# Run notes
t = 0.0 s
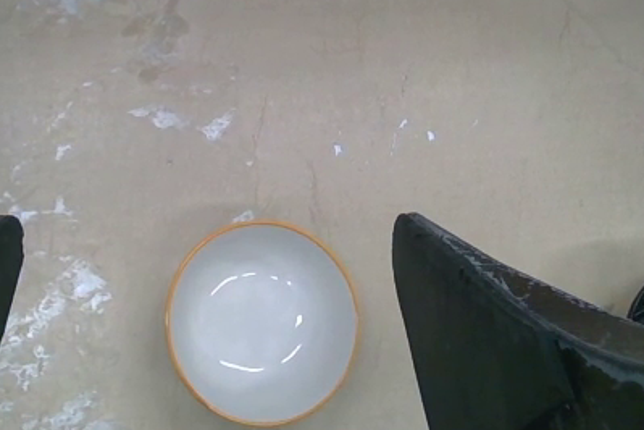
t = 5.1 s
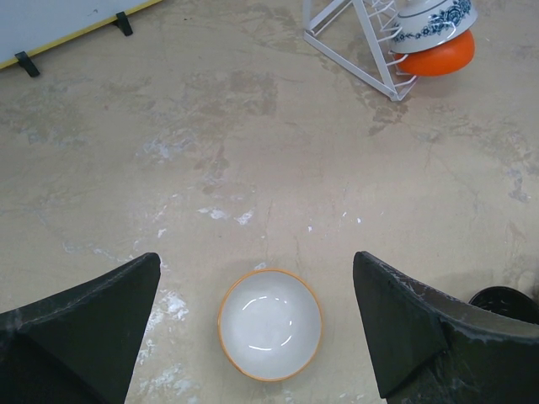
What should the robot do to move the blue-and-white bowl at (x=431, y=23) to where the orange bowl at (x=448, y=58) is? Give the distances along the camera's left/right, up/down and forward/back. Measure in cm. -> right: 3.6 centimeters / down: 3.6 centimeters / forward: 2.5 centimeters
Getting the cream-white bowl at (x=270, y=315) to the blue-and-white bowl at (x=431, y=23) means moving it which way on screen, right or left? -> right
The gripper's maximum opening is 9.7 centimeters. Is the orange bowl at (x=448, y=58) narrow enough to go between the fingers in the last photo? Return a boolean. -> true
